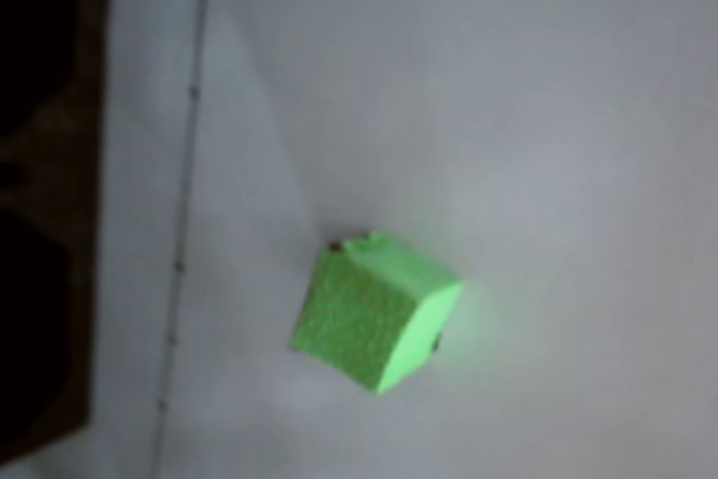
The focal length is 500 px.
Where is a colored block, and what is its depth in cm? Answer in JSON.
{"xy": [379, 305], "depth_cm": 12.0}
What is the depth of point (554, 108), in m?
0.124
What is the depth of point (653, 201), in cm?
12.0
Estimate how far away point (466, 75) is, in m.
0.130
